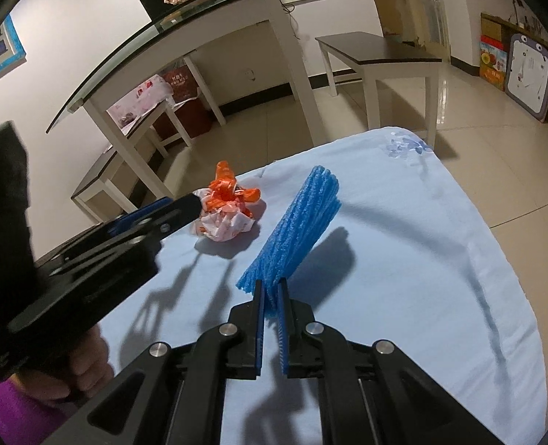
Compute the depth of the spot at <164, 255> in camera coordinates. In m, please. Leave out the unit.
0.22
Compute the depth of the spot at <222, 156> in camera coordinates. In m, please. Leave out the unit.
1.32
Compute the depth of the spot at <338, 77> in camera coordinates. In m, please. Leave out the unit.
1.42
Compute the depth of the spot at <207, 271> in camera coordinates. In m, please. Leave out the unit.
0.19
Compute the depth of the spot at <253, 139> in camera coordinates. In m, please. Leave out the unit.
1.32
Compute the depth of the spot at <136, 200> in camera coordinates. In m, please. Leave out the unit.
1.32
